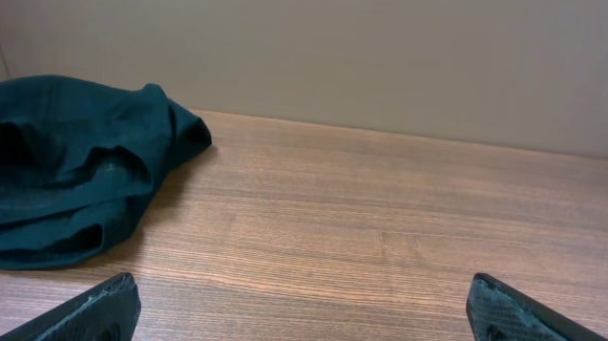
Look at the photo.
Can you tell if the surface at (381, 325) is closer to the camera than the surface at (491, 251)?
[A] No [B] Yes
[B]

If I'm looking through this camera, how far away is the surface at (243, 13)?
[A] 204.6 centimetres [B] 104.2 centimetres [C] 53.0 centimetres
[C]

How far from the camera would you say the surface at (15, 194) is?
[A] 65.5 centimetres [B] 33.2 centimetres [C] 16.8 centimetres
[B]

how far away is the surface at (180, 19) from the camera in this shot
[A] 27.0 centimetres [B] 54.2 centimetres
[B]

